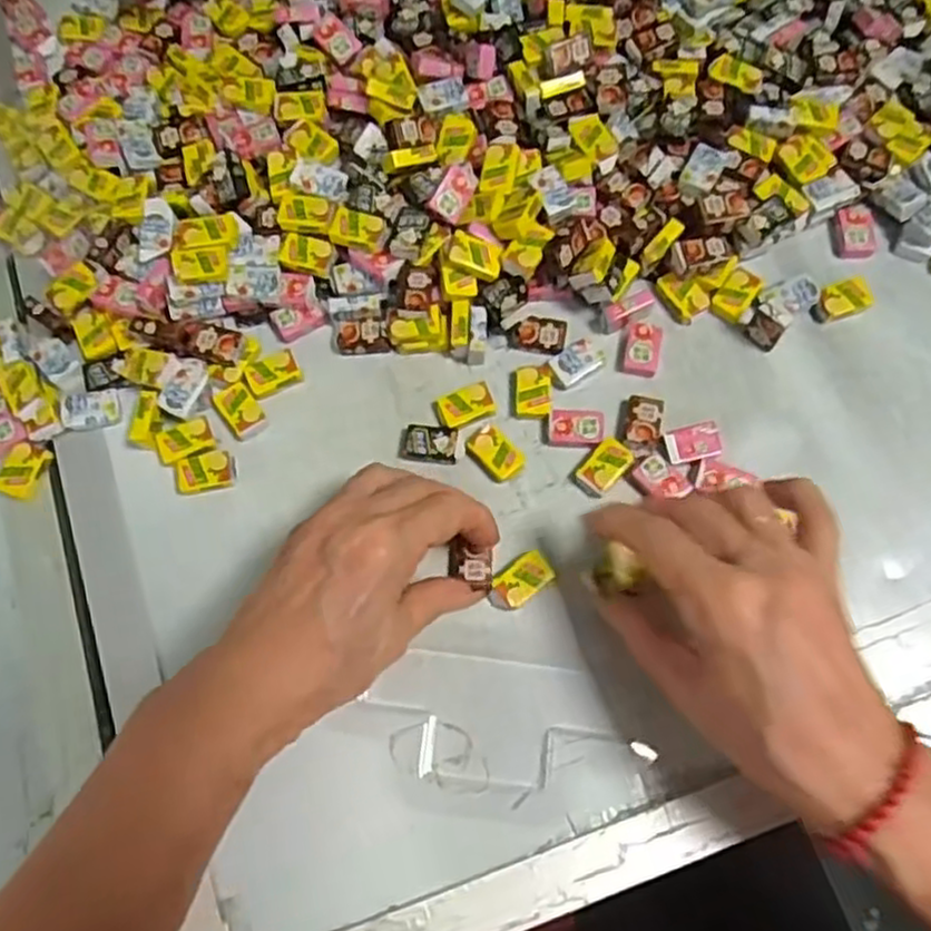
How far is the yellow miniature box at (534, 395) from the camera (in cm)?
38.7
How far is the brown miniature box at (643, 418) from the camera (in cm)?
37.9
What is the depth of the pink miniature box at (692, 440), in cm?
37.3
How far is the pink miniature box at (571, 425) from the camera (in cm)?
38.0
